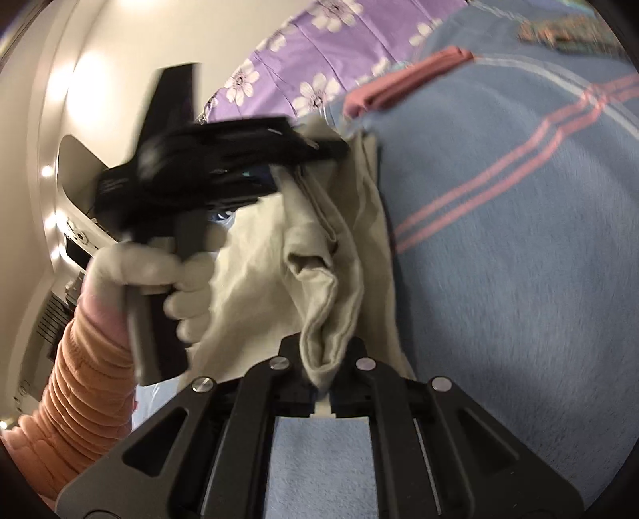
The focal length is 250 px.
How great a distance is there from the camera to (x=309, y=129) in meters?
0.17

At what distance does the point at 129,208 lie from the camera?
0.322 feet

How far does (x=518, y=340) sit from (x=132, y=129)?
2.10 meters

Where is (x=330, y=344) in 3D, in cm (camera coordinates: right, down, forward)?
(0.4, 3.6, 9.3)

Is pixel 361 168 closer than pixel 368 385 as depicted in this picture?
No

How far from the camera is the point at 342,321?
4.02 inches

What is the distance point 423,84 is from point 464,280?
0.930ft

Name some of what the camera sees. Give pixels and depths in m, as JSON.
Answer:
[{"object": "beige garment", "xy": [319, 280], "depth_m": 0.116}]

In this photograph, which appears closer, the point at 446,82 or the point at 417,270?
the point at 417,270

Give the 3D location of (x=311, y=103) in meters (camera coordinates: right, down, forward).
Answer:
(-0.038, -0.639, 0.910)

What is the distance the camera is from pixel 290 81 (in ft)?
2.94

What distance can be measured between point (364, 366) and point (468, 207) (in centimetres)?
10.5

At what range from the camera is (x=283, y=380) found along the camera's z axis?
78mm

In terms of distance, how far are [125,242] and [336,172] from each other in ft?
0.55

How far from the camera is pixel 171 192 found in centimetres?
10.8

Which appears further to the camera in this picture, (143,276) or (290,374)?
(143,276)

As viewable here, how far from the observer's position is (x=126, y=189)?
3.75 inches

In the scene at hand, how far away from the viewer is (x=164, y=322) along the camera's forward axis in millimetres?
125
